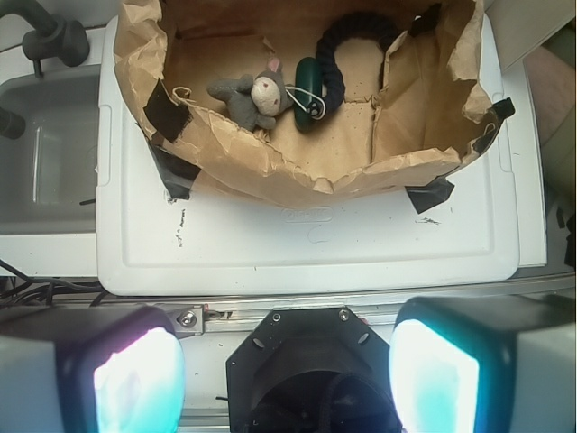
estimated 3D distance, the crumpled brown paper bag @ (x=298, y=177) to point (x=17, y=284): 33 centimetres.
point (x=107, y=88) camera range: 29 centimetres.
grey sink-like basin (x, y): (x=45, y=152)
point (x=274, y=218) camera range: 28 centimetres.
